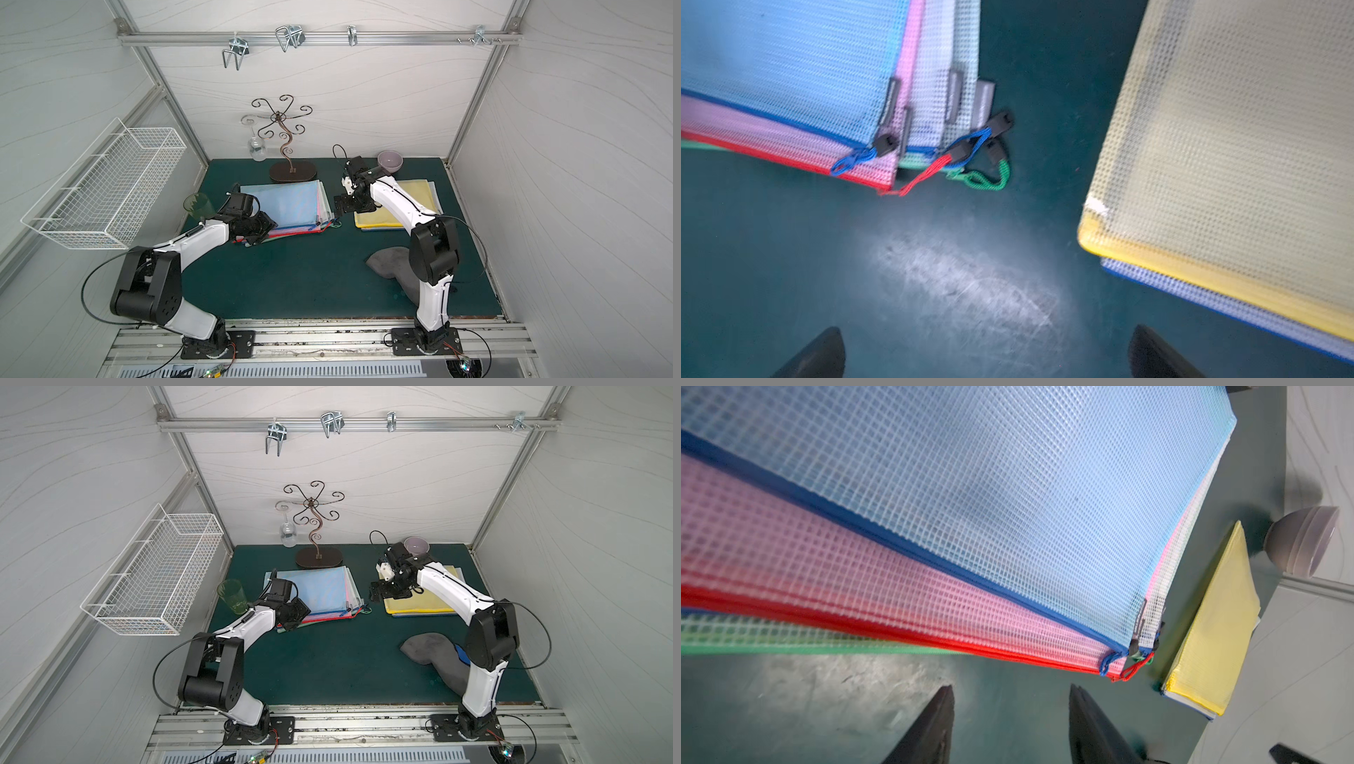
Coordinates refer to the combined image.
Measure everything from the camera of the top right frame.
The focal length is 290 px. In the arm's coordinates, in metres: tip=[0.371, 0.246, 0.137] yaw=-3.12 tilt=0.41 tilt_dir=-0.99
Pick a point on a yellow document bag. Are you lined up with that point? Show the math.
Yellow document bag: pixel (1255, 127)
Going straight down, the gripper lands at: (1022, 235)
Error right in the picture ≈ 0.139 m
Error up in the picture ≈ 0.074 m
Picture right, in the arm's axes = (cos(yaw), sin(yaw)) = (cos(-3.12), sin(-3.12)) = (-1.000, -0.022)
Picture up, in the arm's axes = (-sin(yaw), cos(yaw)) = (0.022, -1.000)
Move = error right × picture right + error up × picture up = 0.139 × (-1.000, -0.022) + 0.074 × (0.022, -1.000) = (-0.137, -0.077) m
Target = tip + move = (0.371, 0.246) + (-0.137, -0.077) = (0.234, 0.169) m
Length of the move = √((-0.137)² + (-0.077)²) = 0.157 m
Lined up (within 0.02 m)? 0.157 ≥ 0.02, so no
